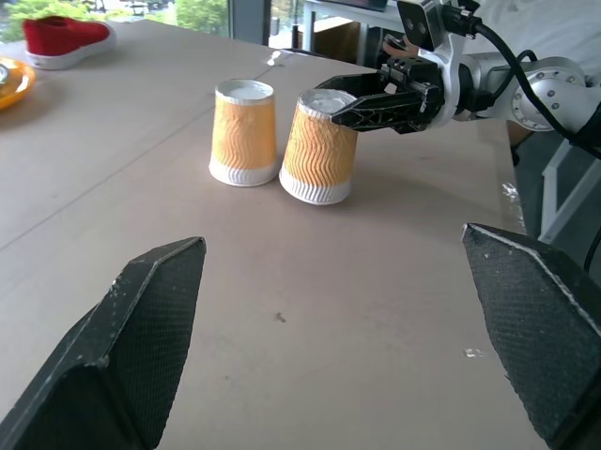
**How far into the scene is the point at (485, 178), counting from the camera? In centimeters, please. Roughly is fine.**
42 cm

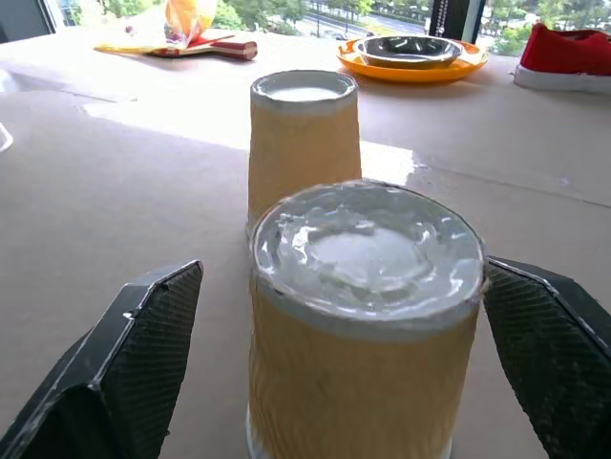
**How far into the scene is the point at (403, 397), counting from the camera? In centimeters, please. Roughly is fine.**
8 cm

